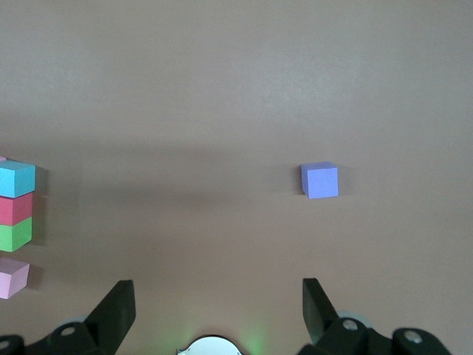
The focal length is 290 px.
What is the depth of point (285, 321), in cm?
70.9
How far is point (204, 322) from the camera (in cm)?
71.4
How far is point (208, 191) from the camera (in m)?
0.638
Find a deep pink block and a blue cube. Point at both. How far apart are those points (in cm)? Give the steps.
Deep pink block: pixel (15, 210), depth ≈ 59.8 cm
Blue cube: pixel (319, 175), depth ≈ 56.6 cm
Gap across the image ≈ 63.4 cm
Depth gap = 59.8 - 56.6 = 3.2 cm
Straight-line distance = sqrt(gap across the image^2 + depth gap^2) = sqrt(63.4^2 + 3.2^2) = 63.5 cm
